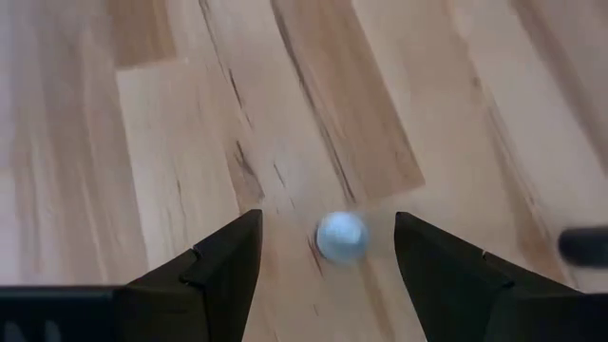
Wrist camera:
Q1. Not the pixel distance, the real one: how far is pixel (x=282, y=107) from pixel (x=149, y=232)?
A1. The distance is about 86 millimetres.

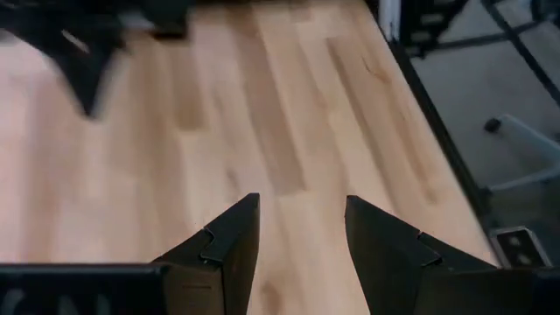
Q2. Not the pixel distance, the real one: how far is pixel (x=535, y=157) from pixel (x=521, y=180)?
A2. The distance is about 203 millimetres.

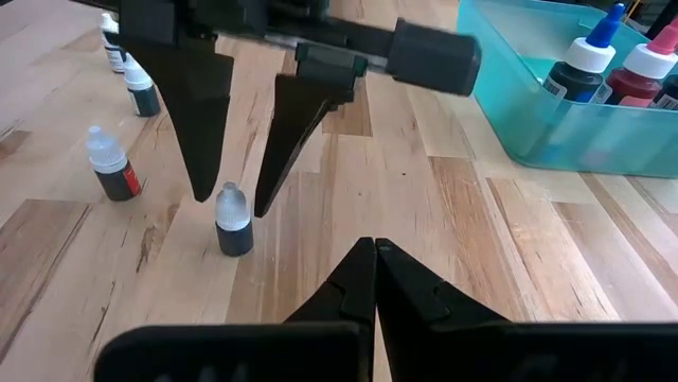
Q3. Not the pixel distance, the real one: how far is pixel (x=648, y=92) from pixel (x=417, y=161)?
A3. The distance is about 168 millimetres.

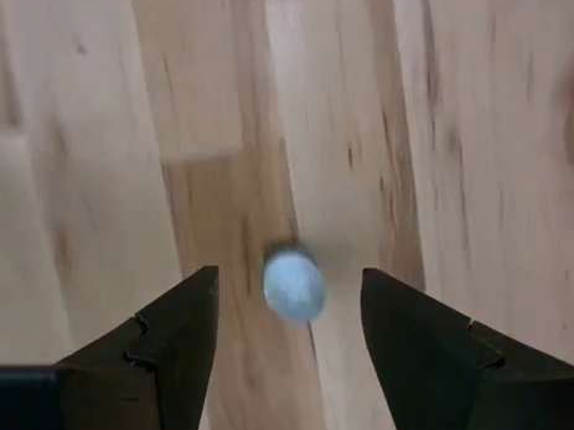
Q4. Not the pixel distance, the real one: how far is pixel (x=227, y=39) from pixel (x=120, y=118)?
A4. The distance is about 45 millimetres.

